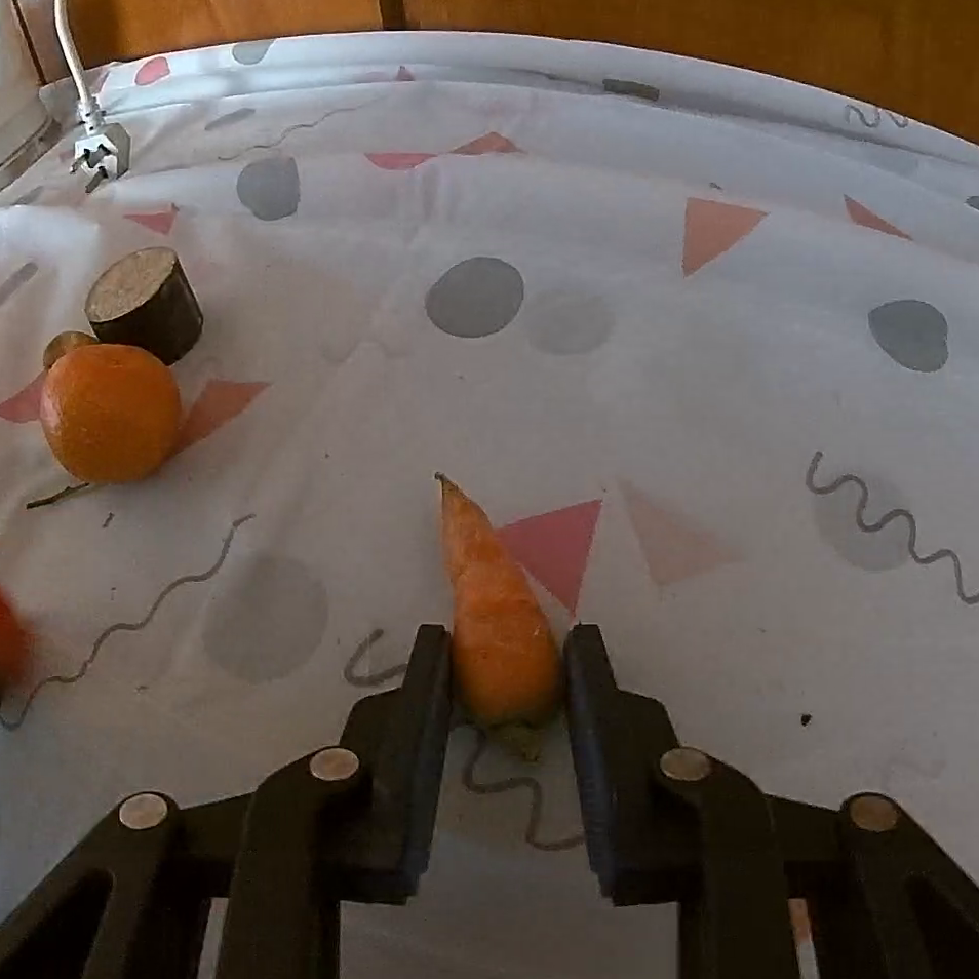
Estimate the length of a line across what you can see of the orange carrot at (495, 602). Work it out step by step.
True size ≈ 1.7 cm
Edges: (452, 607), (538, 598)
Apparent size = √((538 − 452)² + (607 − 598)²) = 86 px
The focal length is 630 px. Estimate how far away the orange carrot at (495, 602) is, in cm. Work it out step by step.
Distance from the camera = focal length × true size / apparent size = 630 × 1.7 / 86 = 12.5 cm
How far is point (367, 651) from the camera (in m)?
0.128
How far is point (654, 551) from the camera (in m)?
0.140
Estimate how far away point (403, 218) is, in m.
0.202
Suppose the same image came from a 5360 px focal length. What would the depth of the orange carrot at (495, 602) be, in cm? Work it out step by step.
Distance from the camera = focal length × true size / apparent size = 5360 × 1.7 / 86 = 106.0 cm
